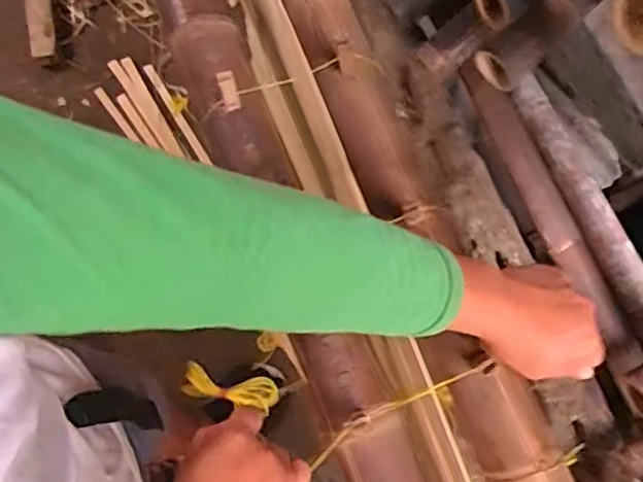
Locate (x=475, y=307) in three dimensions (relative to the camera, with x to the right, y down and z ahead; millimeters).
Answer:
(119, 51, 515)

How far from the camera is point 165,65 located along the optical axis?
147.9cm

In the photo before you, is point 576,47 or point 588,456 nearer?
point 588,456

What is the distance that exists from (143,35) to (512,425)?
1.29m

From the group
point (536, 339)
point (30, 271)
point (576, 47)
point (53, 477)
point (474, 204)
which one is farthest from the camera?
point (576, 47)

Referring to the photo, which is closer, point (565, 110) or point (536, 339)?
point (536, 339)

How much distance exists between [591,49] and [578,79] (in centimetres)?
8.5

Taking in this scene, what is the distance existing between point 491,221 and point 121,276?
40.47 inches

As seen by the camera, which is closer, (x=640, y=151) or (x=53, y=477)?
(x=53, y=477)

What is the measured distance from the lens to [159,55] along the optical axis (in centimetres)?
152.8

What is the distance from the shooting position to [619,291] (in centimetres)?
116.2

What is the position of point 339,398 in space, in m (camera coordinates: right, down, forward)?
(0.015, 0.135, 0.572)

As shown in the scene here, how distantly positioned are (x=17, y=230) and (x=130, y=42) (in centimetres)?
138.0

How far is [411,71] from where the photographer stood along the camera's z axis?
1.34 meters

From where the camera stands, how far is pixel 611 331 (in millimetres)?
1149

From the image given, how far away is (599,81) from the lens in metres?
1.73

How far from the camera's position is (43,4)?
1567 millimetres

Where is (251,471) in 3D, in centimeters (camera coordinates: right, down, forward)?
(-5.3, 17.4, 50.5)

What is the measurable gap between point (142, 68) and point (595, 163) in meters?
1.19

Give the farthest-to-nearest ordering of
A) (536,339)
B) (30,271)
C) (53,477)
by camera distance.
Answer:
(536,339) → (53,477) → (30,271)

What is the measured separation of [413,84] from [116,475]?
99.3cm

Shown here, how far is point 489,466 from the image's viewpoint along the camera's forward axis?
0.57m

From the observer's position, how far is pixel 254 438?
1.775ft
